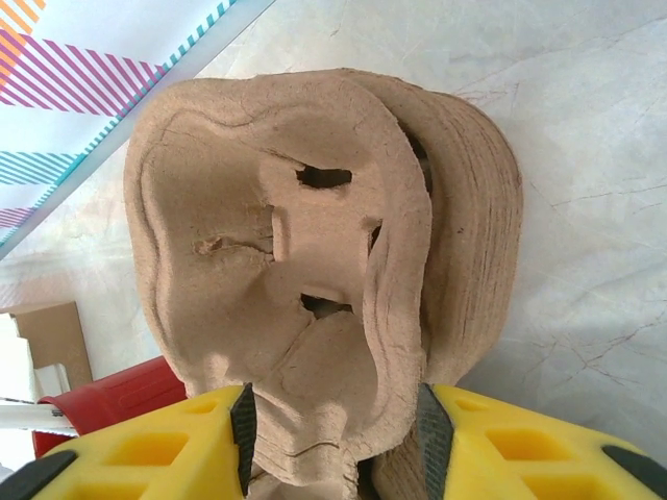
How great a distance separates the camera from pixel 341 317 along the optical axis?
15.1 centimetres

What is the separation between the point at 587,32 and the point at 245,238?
0.479 feet

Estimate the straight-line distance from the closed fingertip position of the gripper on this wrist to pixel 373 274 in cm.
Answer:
3.1

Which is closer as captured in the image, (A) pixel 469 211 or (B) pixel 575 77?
(A) pixel 469 211

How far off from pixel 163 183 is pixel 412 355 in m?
0.094

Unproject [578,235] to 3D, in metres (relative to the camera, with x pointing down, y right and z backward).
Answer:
(-0.006, 0.098, -0.159)

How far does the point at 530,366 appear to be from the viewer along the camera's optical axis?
17.7cm

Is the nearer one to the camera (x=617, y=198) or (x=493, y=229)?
(x=493, y=229)

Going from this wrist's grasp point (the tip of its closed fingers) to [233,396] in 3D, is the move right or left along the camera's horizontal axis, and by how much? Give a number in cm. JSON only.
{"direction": "left", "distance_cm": 2.0}

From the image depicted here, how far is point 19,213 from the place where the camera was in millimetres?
538

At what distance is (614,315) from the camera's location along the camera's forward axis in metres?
0.156

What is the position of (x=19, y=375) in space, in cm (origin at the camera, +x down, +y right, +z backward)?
(13.2, -32.8, -43.0)

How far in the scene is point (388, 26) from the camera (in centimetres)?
19.3

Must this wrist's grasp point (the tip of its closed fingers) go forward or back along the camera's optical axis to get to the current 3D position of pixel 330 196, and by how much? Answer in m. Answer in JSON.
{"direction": "forward", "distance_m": 0.047}

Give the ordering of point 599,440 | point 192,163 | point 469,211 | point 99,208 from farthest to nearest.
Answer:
1. point 99,208
2. point 192,163
3. point 469,211
4. point 599,440

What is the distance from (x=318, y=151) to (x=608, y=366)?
141 millimetres

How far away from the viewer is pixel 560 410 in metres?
0.173

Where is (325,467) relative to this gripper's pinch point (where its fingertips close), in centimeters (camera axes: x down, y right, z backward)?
(2.9, -0.2, -2.9)

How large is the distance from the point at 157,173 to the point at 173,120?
1.9 cm

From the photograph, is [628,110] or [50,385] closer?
[628,110]

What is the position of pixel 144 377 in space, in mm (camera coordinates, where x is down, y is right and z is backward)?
(75, -109, -241)

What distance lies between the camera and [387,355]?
92 mm

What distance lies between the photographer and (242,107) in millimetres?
106

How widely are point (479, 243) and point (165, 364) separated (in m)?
0.226

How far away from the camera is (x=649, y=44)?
13.8cm

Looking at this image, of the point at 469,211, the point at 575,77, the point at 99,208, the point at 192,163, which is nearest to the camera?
the point at 469,211

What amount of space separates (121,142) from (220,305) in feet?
0.977
